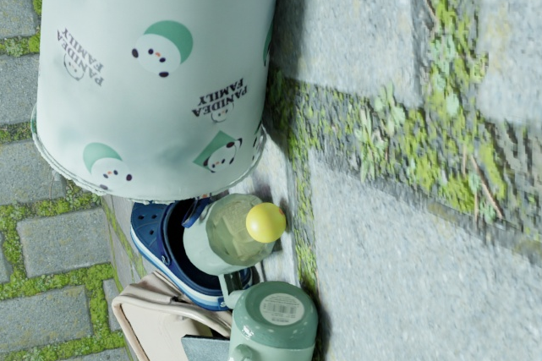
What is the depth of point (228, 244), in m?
0.806
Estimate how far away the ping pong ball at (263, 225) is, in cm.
77.6
